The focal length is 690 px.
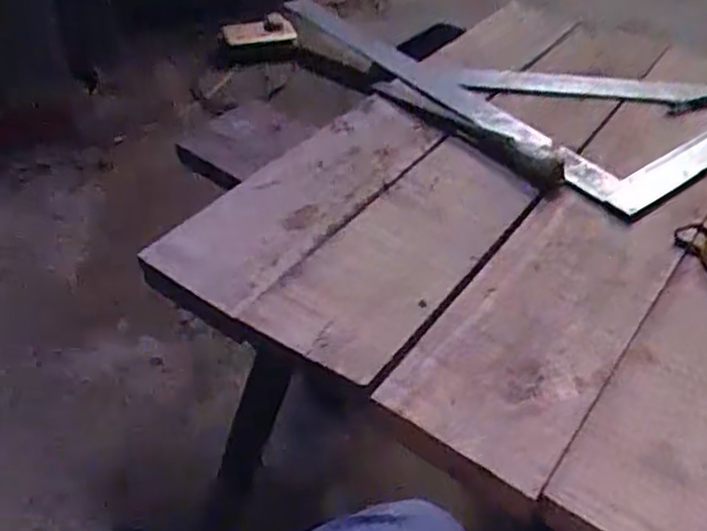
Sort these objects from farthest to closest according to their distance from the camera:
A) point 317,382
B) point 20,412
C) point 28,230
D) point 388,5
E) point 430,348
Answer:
1. point 388,5
2. point 28,230
3. point 20,412
4. point 317,382
5. point 430,348

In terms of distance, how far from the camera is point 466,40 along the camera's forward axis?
3.053 feet

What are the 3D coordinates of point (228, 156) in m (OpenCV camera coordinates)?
(-0.141, -0.122, 0.772)

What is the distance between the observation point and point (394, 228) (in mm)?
643

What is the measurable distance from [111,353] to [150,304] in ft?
0.335

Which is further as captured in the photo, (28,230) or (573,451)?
(28,230)

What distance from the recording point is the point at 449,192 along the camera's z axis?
2.197 ft

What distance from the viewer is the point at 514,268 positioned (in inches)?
23.32

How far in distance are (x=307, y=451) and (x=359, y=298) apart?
0.512 metres

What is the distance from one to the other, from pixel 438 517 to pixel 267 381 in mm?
569

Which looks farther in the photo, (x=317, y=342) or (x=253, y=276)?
(x=253, y=276)

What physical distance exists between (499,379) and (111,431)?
80.7cm

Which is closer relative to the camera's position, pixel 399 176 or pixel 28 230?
pixel 399 176

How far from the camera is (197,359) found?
1171 mm

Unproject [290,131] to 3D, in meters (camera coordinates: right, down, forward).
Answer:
(-0.073, -0.156, 0.797)

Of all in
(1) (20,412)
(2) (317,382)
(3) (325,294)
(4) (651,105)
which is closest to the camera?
(3) (325,294)

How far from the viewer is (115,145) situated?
1.506 m

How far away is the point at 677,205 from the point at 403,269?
27.6cm

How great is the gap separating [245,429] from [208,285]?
0.490 metres

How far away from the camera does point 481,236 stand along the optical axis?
0.618 m

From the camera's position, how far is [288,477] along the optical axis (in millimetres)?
1050

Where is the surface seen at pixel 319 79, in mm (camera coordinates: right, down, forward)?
(-61, -329, 1209)

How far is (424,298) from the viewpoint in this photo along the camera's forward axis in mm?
571
